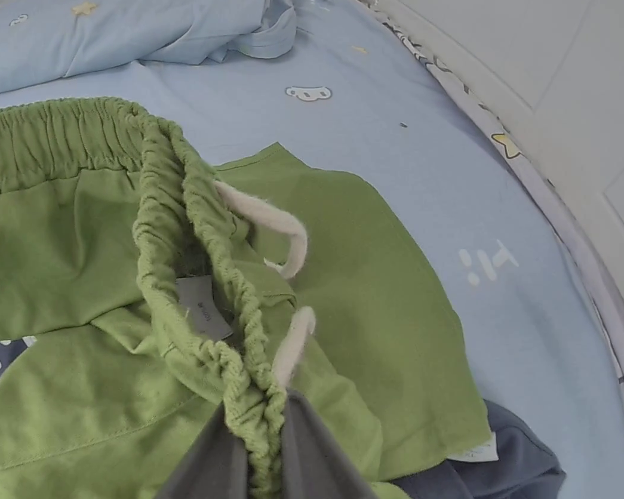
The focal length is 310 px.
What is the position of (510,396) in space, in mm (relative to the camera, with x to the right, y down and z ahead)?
(131, 93, 177)

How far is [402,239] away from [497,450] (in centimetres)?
12.7

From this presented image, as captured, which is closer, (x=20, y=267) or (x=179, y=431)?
(x=20, y=267)

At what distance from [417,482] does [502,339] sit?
0.389ft

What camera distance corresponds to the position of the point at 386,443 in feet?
0.421

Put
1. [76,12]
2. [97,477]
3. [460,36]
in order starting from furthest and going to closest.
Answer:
[460,36]
[76,12]
[97,477]

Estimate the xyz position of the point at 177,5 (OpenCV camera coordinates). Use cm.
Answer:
(-15.7, -30.7, 29.5)

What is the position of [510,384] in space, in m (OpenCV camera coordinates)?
(0.133, 0.087, 0.181)

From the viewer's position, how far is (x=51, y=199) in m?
0.091

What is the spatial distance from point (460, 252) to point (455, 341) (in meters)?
0.102

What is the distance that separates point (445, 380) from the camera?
141 millimetres

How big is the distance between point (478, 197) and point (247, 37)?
0.322 metres

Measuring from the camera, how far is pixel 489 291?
219 mm

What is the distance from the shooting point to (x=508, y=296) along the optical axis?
8.59 inches

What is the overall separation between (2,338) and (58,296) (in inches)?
1.49

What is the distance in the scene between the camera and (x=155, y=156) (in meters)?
0.092

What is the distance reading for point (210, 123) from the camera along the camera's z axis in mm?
275

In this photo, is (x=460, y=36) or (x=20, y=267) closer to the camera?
(x=20, y=267)

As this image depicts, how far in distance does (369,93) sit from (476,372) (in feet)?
1.031

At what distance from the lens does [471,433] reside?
0.127 m

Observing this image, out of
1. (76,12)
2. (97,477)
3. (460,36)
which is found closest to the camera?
(97,477)

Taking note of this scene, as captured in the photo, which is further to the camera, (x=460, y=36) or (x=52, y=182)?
(x=460, y=36)

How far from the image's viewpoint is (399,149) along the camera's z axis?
29.7 cm
